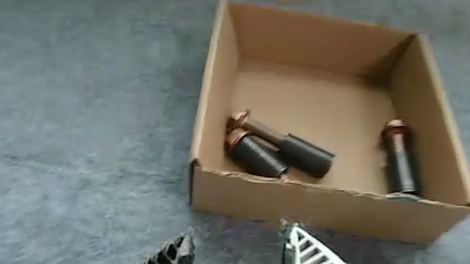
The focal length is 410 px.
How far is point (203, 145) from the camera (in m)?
0.223
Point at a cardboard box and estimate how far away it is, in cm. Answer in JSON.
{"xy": [322, 79], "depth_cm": 32.9}
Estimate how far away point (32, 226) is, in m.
0.238
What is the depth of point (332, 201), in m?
0.223
